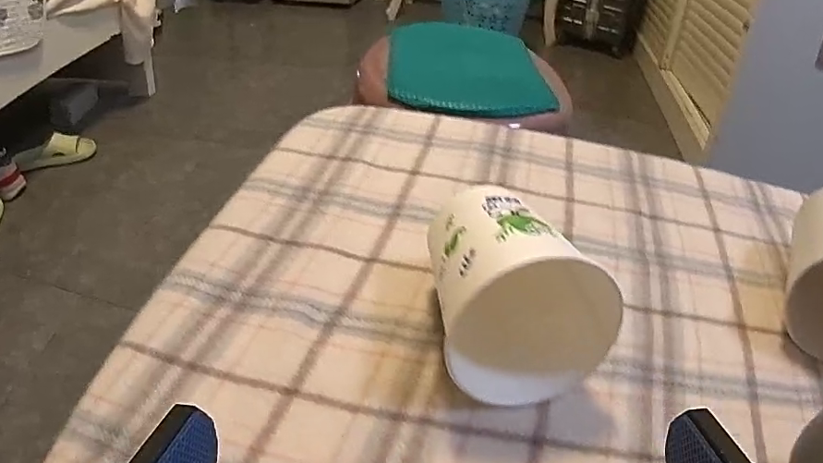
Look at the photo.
[request] With y measured downward from the top of the image, whose center has the higher y number, the plain white cup at (534, 314) or the wardrobe at (688, 60)?
[reply] The plain white cup
[request] If the only one of the plain white cup at (534, 314) and the wardrobe at (688, 60) left unmoved is the one nearest the lens, is the wardrobe at (688, 60) left unmoved?
[reply] No
[request] Is the plain white cup at (534, 314) the wrong answer to 'which is more to the left in this image, the plain white cup at (534, 314) or the wardrobe at (688, 60)?'
[reply] No
[request] A list of the two items meant to run from right to left was accidentally written left to right. Which item heads that mistaken list, the plain white cup at (534, 314) or the wardrobe at (688, 60)?
[reply] The plain white cup
